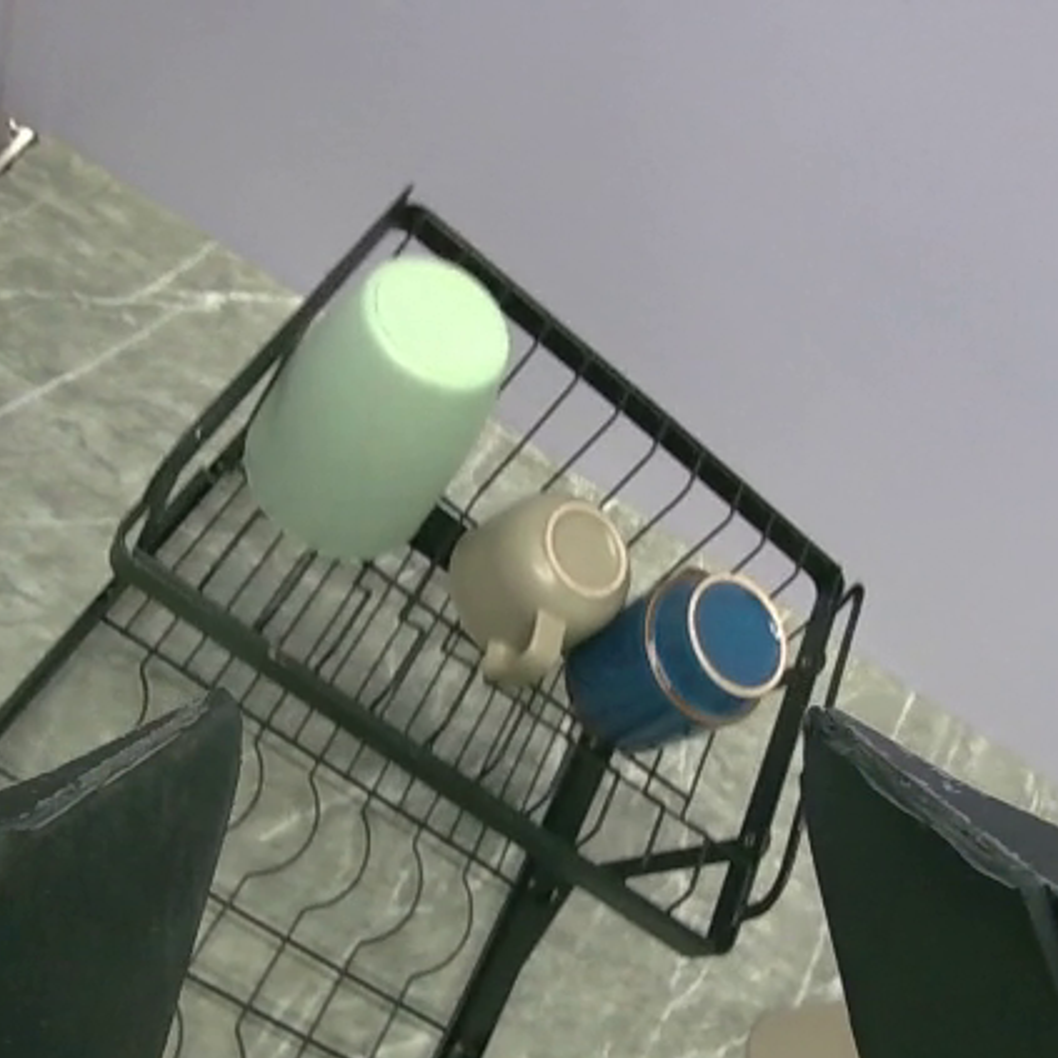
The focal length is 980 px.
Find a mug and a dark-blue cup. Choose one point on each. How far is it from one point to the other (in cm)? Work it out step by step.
Mug: at (541, 574), depth ≈ 37.5 cm
Dark-blue cup: at (691, 656), depth ≈ 36.9 cm
Gap in the image plane ≈ 6.5 cm
Depth gap = 37.5 - 36.9 = 0.6 cm
Total distance = √(gap in the image plane² + depth gap²) = √(6.5² + 0.6²) = 6.5 cm
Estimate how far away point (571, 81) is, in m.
0.493
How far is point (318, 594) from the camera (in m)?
0.595
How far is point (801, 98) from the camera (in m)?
0.468
